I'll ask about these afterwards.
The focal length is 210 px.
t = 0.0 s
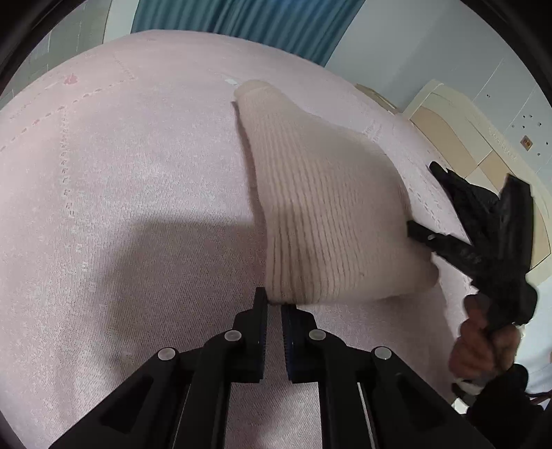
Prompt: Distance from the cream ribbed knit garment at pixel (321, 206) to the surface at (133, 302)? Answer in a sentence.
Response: Measured point to point, the surface at (133, 302) and the cream ribbed knit garment at pixel (321, 206) are 15.0 centimetres apart.

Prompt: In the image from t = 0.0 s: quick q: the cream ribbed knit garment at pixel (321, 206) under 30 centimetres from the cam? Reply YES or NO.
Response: YES

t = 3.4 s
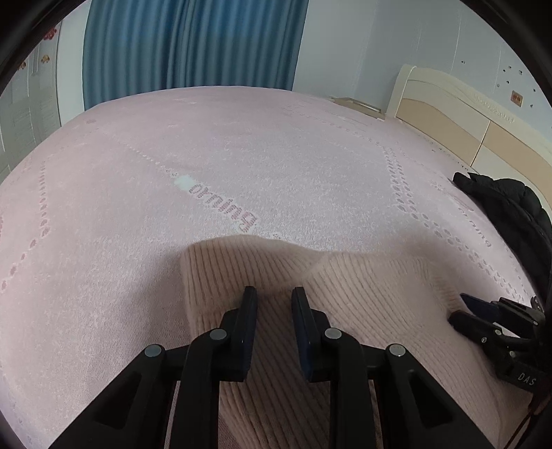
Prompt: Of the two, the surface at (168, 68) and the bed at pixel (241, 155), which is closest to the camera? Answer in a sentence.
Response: Comparing how far the surface at (168, 68) and the bed at pixel (241, 155) are from the camera, the nearer is the bed at pixel (241, 155).

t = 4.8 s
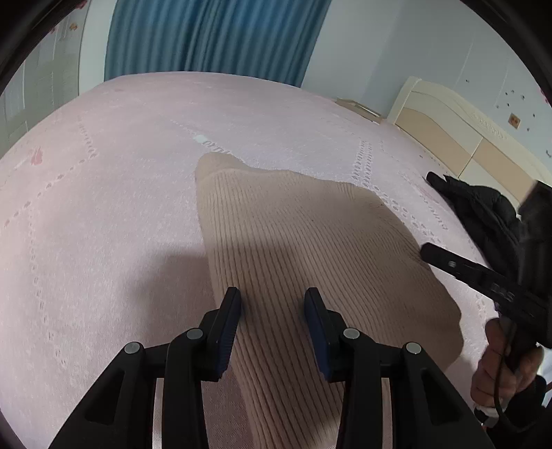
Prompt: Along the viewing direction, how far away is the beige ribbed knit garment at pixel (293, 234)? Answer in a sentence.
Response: The distance from the camera to the beige ribbed knit garment at pixel (293, 234) comes out to 17.5 centimetres.

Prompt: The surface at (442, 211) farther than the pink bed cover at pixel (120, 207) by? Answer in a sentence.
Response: The surface at (442, 211) is farther from the camera than the pink bed cover at pixel (120, 207) by 29.1 centimetres.

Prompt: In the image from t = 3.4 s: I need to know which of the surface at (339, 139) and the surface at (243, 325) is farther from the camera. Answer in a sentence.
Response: For the surface at (339, 139) versus the surface at (243, 325), the deeper object is the surface at (339, 139).

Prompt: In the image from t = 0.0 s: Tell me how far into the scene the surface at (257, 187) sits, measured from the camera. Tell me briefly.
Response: The surface at (257, 187) sits 17.9 centimetres from the camera.

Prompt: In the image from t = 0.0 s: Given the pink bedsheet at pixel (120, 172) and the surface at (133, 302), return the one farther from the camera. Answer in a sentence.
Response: Between the pink bedsheet at pixel (120, 172) and the surface at (133, 302), the greater distance from the camera belongs to the pink bedsheet at pixel (120, 172).

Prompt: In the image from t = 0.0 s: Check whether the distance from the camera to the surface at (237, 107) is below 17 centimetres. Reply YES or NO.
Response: NO

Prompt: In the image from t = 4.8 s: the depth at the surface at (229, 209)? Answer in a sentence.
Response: Relative to the camera, the surface at (229, 209) sits at a depth of 18.6 centimetres.

